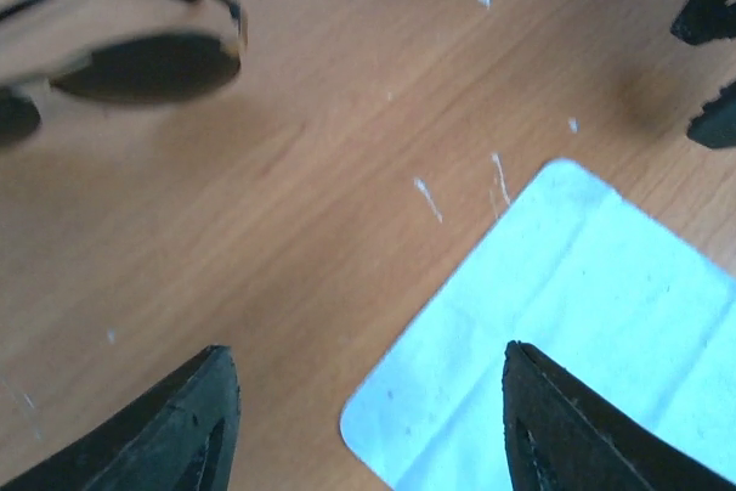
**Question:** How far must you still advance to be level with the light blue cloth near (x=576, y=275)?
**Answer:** 3 in

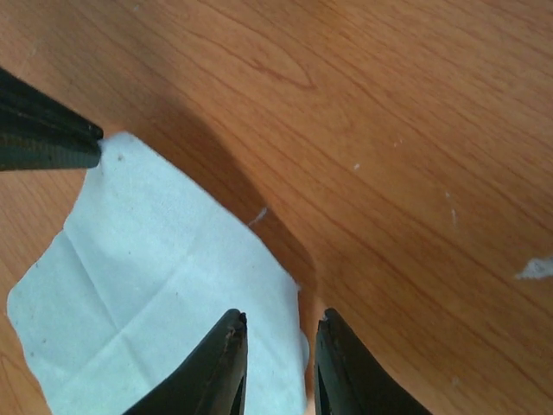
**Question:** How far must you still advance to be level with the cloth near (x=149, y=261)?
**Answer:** 2 in

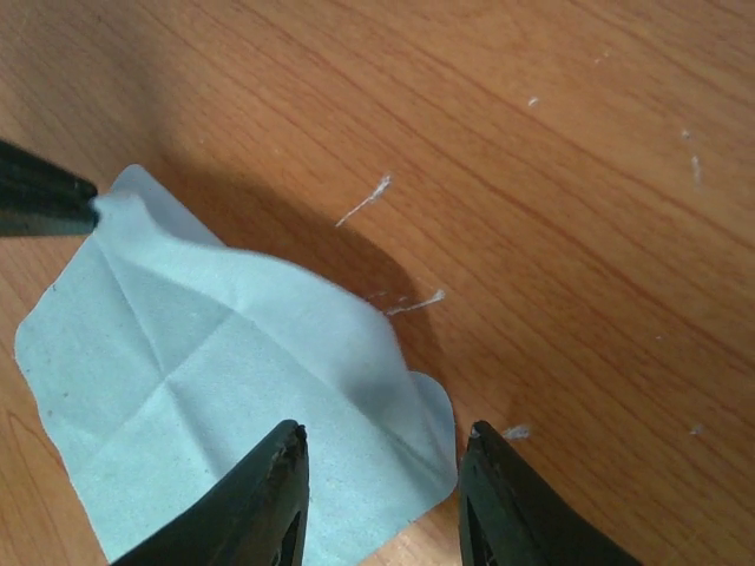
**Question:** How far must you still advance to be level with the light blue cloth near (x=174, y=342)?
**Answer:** 2 in

